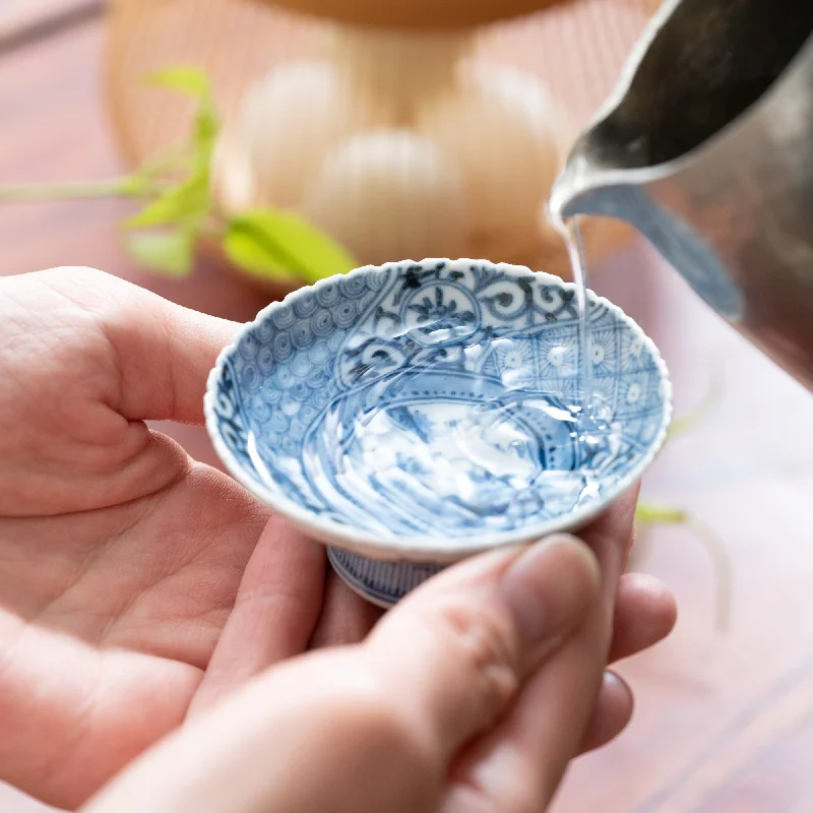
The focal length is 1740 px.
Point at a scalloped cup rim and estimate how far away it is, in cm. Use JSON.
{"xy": [423, 542], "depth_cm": 27.0}
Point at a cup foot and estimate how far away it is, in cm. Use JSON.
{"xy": [379, 576], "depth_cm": 30.3}
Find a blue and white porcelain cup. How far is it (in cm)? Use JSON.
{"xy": [433, 414], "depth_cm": 32.4}
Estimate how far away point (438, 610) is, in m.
0.26
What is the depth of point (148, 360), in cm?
33.5
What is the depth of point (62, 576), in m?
0.33
